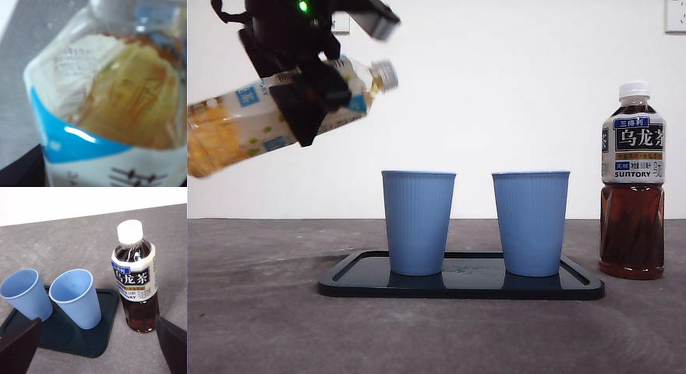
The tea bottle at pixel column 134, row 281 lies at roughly two hundred thirty-five millimetres from the camera.
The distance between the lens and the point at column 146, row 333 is three hundred twenty-nine millimetres.
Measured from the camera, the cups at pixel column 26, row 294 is three hundred forty-four millimetres away.
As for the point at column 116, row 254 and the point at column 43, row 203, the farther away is the point at column 43, row 203.
